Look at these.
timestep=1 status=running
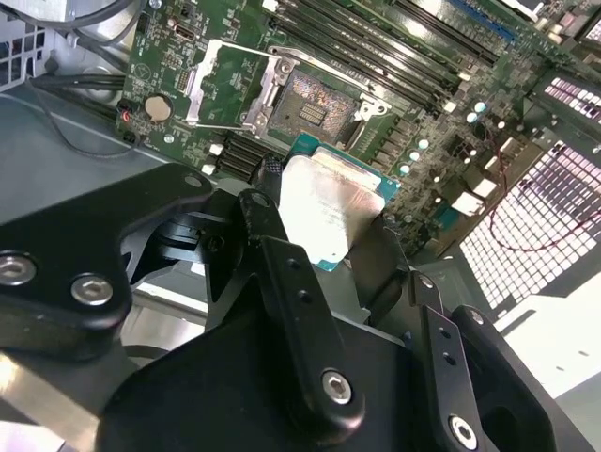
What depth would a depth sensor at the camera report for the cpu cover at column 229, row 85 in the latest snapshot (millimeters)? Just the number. 290
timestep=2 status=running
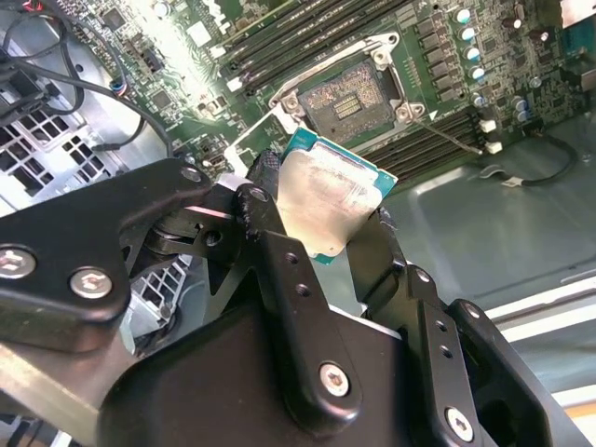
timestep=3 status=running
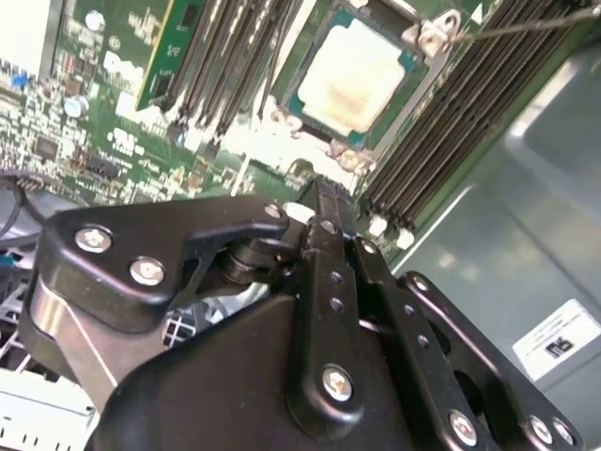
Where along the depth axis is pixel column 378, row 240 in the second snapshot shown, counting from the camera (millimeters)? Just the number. 138
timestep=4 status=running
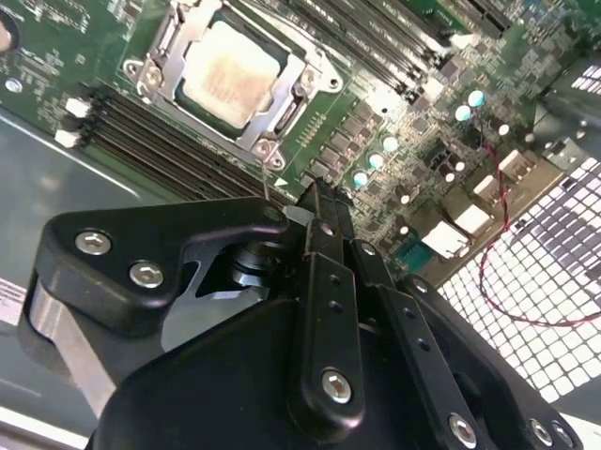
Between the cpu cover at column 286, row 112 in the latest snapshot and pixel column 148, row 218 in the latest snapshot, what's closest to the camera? pixel column 148, row 218 in the latest snapshot
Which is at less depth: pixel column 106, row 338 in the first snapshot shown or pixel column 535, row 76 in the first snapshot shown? pixel column 106, row 338 in the first snapshot shown
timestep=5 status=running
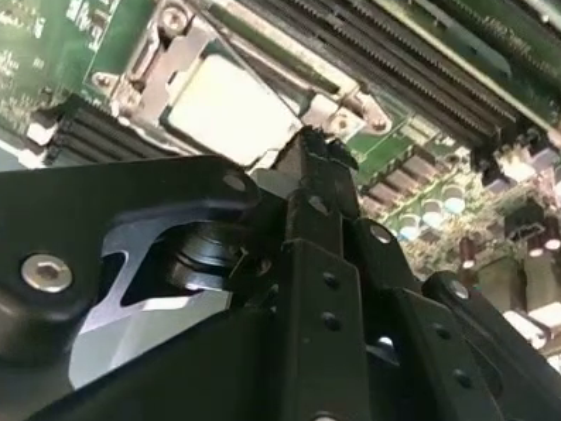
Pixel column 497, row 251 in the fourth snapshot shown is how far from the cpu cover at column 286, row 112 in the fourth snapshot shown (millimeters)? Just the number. 136
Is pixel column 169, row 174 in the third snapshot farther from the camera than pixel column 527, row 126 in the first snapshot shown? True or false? False
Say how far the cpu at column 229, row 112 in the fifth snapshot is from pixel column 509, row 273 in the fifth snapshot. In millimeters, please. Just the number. 140
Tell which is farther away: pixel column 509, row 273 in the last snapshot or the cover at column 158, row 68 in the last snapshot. pixel column 509, row 273 in the last snapshot
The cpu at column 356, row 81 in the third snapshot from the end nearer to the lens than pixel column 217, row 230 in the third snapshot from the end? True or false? False
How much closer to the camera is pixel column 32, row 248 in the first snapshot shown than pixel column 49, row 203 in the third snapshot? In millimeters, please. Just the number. 180
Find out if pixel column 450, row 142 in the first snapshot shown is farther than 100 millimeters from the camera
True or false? True
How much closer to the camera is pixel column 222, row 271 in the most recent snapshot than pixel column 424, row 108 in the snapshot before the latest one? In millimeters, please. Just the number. 78
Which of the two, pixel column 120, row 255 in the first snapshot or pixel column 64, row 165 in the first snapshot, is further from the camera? pixel column 64, row 165 in the first snapshot
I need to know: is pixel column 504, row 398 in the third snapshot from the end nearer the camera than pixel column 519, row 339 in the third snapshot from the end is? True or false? True
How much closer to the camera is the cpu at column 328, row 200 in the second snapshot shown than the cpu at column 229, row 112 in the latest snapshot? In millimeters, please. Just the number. 63
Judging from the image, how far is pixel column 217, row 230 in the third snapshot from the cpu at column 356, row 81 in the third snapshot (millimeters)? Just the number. 126
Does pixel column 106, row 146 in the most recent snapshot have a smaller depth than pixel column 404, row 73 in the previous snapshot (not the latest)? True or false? False
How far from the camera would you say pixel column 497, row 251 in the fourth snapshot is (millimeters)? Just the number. 198
